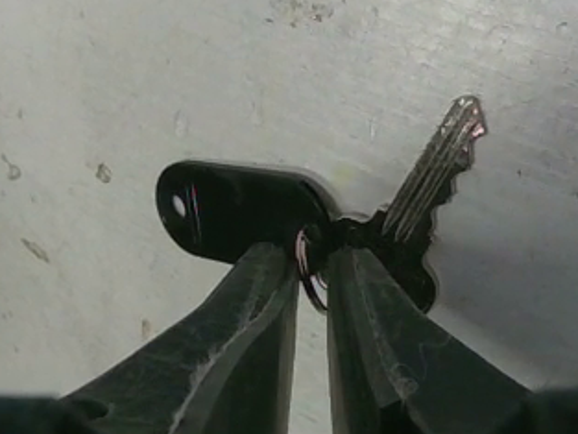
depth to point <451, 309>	0.15 m
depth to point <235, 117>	0.16 m
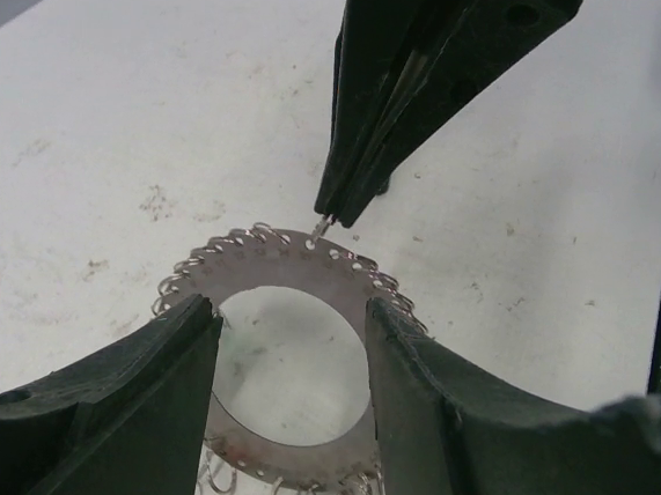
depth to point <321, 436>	0.28 m
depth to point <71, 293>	0.34 m
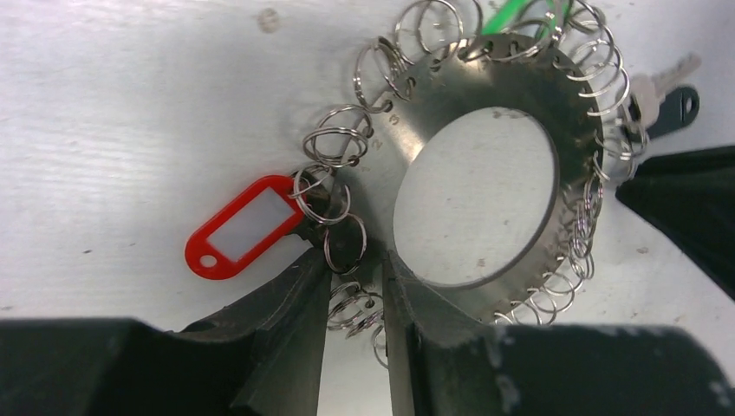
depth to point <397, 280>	0.10 m
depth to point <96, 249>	0.12 m
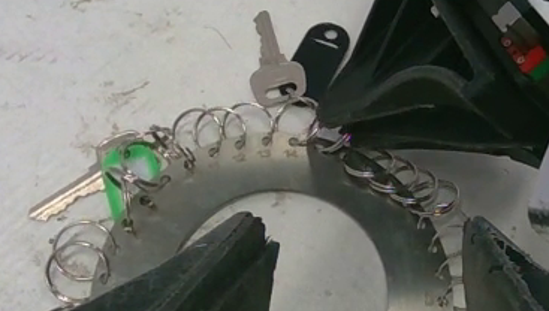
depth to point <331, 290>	0.26 m
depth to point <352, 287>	0.26 m
